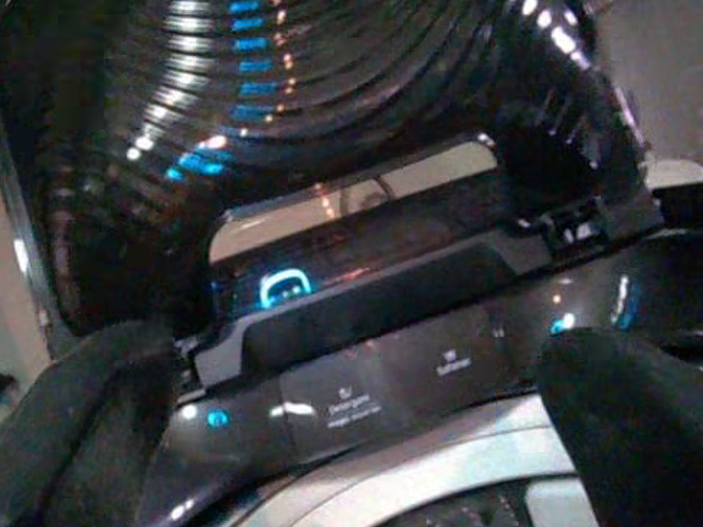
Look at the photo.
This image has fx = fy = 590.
> Camera distance of the spot at 2,111?
39.8 centimetres
> Is the spot at 90,53 less than 70 centimetres away from where the picture was taken?
yes
> Let me check the distance from the spot at 2,111 to the washer lid near 284,77.
19.8 centimetres
